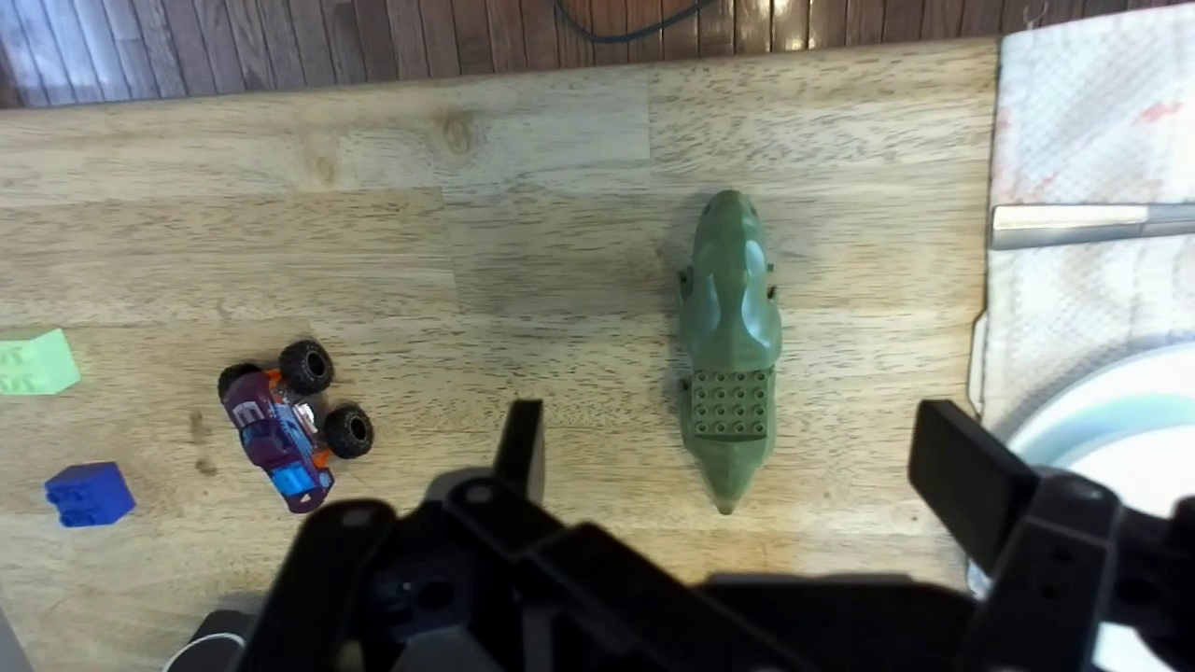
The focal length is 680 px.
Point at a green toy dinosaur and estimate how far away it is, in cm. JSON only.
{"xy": [732, 337], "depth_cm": 27.4}
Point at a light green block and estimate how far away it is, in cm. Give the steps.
Location: (39, 371)
Opposite edges: (30, 340), (42, 394)
Apparent size = √((42 − 30)² + (394 − 340)²) = 55 px
Real size ≈ 3.0 cm
Depth = focal length × real size ÷ apparent size = 680 × 3.0 ÷ 55 = 37.1 cm
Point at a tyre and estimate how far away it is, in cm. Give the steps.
Location: (304, 362)
Opposite edges: (294, 344), (318, 392)
Apparent size = √((318 − 294)² + (392 − 344)²) = 54 px
Real size ≈ 2.7 cm
Depth = focal length × real size ÷ apparent size = 680 × 2.7 ÷ 54 = 34.0 cm
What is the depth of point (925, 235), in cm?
30.0
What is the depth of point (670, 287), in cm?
32.4
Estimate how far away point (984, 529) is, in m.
0.13
